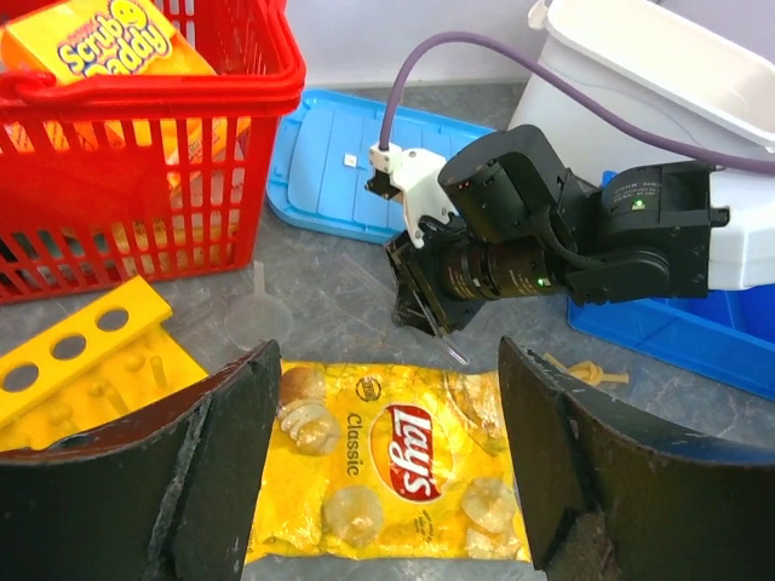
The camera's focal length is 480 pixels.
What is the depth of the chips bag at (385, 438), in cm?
40.5
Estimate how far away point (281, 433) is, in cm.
38.8
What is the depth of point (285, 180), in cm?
55.9
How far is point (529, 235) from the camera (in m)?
0.321
